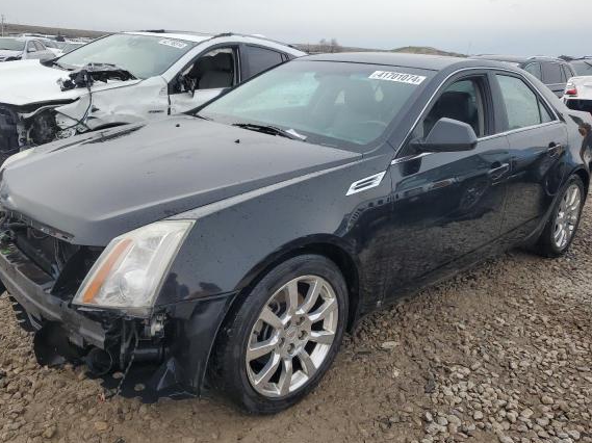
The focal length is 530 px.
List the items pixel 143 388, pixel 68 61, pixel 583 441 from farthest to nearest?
pixel 68 61 → pixel 583 441 → pixel 143 388

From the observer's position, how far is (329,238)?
7.74 ft

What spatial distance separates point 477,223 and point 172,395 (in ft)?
7.05

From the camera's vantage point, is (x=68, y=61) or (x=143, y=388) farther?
(x=68, y=61)

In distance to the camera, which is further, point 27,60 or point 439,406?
point 27,60

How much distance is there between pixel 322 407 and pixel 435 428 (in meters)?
0.52

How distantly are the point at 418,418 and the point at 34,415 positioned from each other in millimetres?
1727

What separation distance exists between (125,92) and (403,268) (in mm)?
3318

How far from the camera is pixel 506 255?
4536 millimetres

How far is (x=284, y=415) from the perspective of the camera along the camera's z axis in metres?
2.43

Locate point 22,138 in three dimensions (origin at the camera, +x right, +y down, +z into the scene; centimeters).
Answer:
(-227, -69, 438)

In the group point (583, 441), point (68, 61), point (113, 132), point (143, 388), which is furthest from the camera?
point (68, 61)

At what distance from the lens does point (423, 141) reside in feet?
9.15

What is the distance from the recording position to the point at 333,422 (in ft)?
7.87

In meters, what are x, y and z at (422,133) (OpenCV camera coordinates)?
(0.69, -0.48, 2.89)

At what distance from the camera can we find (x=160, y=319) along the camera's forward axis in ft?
6.33

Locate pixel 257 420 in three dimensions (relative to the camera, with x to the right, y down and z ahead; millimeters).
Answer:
(-173, 894, 2374)

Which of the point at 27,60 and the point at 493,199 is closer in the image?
the point at 493,199

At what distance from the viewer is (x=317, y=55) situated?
391 cm

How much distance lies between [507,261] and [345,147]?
2.37m

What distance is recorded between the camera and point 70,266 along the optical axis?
6.79ft

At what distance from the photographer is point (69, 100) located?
14.9ft

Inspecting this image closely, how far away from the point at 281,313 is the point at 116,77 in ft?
12.1
